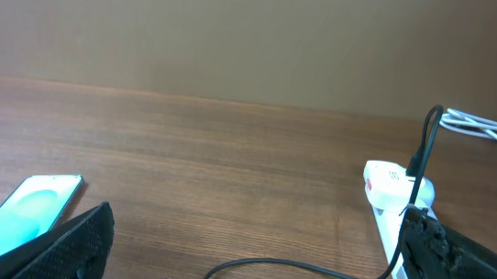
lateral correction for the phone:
left
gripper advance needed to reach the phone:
17.4 cm
